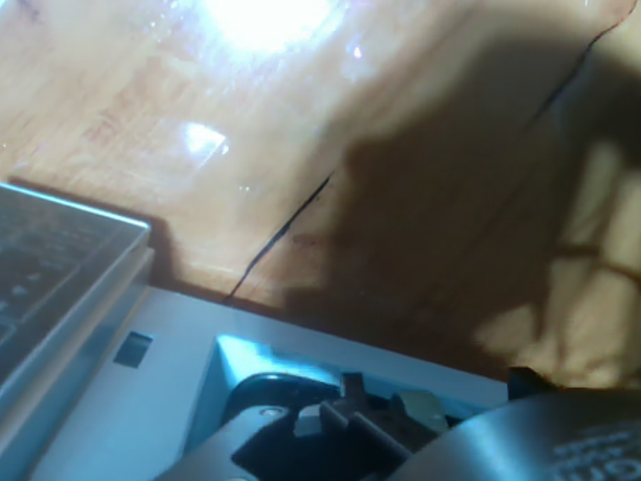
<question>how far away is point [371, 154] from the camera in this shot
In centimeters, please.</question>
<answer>Maybe 31.9 cm.</answer>
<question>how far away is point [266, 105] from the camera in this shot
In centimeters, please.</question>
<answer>Maybe 31.0 cm.</answer>
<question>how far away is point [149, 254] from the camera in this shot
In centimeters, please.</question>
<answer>Maybe 29.0 cm.</answer>
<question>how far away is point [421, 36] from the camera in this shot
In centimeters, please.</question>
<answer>Maybe 30.4 cm.</answer>
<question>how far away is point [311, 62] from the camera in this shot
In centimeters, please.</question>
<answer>Maybe 30.5 cm.</answer>
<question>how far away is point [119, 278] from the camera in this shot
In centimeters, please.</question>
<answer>Maybe 25.0 cm.</answer>
